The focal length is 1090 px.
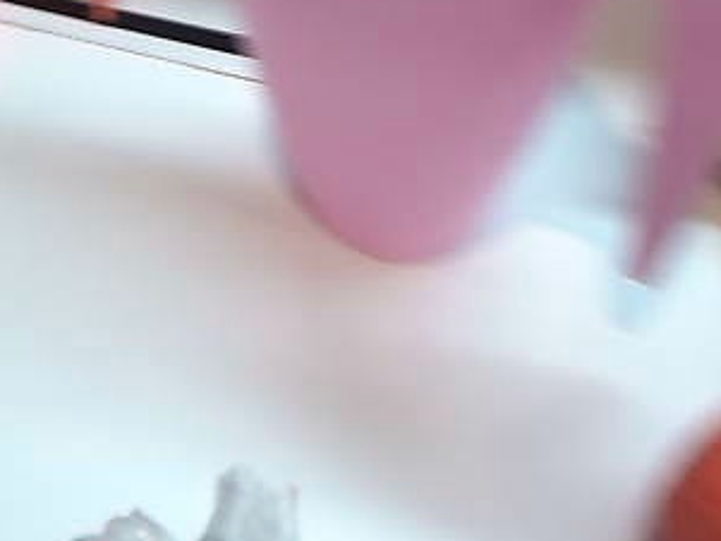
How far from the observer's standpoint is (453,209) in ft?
1.400

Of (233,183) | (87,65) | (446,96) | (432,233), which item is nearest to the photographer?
(446,96)

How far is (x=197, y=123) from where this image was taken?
51.2 cm

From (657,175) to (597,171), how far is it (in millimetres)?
143

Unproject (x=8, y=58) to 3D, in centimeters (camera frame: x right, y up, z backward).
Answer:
(-18.1, 10.8, -54.2)

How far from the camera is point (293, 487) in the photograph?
40.1 cm

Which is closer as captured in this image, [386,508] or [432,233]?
[386,508]

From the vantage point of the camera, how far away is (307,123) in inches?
15.93

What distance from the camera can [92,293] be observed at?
17.80 inches

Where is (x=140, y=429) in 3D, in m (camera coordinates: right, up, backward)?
(-0.083, -0.060, -0.414)

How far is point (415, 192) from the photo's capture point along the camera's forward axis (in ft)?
1.359

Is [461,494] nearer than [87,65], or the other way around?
[461,494]

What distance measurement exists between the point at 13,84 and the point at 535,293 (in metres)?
0.277

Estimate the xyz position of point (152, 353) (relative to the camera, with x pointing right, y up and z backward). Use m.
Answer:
(-0.083, -0.033, -0.435)

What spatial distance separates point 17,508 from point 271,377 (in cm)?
10.5

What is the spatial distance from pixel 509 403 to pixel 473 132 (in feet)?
0.354

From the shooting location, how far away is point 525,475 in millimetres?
404

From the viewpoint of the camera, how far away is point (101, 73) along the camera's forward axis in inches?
21.04

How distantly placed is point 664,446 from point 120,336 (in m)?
0.211

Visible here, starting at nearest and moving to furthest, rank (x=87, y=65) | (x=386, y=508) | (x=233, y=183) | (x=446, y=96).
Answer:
(x=446, y=96), (x=386, y=508), (x=233, y=183), (x=87, y=65)

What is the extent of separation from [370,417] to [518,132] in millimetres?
120

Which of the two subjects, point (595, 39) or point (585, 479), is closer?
point (585, 479)

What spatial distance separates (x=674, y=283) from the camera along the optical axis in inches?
17.87
